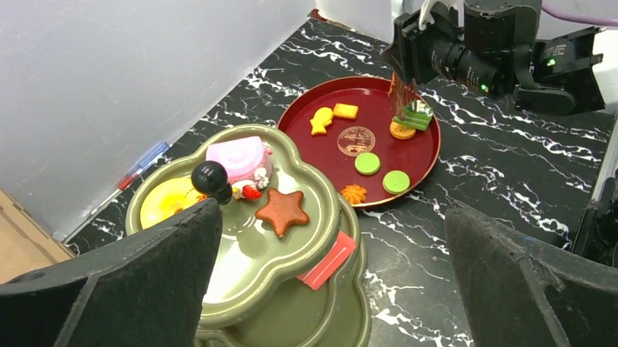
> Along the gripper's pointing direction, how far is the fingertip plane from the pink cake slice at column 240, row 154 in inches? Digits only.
6.0
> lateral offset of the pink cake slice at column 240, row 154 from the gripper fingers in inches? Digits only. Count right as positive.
-3.6
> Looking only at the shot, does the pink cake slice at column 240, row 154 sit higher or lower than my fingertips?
higher
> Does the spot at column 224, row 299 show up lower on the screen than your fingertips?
yes
